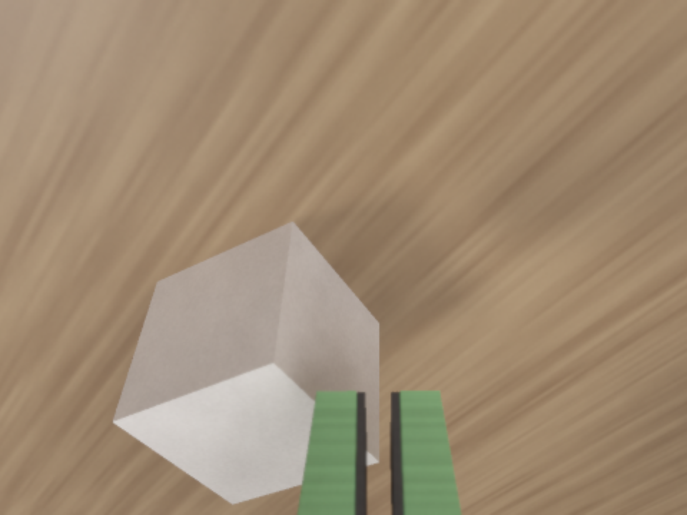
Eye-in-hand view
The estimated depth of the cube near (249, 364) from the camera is 13.6 cm.
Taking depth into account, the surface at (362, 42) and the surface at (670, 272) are 9.6 cm apart.
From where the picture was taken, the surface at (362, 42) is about 13.1 cm away.
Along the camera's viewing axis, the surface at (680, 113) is 13.8 cm out.
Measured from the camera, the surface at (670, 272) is 16.9 cm away.
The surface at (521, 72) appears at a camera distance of 13.4 cm.
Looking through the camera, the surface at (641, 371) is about 19.6 cm away.
